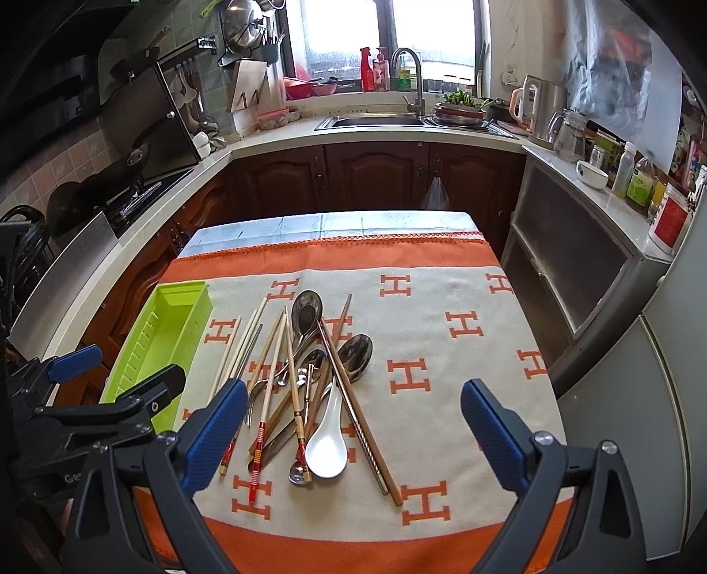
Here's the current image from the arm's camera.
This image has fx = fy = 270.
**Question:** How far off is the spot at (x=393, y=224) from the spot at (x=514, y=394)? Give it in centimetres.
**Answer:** approximately 39 centimetres

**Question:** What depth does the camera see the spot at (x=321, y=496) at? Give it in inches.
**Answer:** approximately 8 inches

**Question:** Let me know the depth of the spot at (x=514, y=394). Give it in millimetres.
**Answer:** approximately 270 millimetres

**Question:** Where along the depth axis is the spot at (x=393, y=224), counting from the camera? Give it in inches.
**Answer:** approximately 21 inches

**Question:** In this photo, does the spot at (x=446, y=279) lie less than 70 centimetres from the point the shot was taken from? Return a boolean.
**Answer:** true

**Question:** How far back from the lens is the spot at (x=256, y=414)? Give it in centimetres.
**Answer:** approximately 28 centimetres

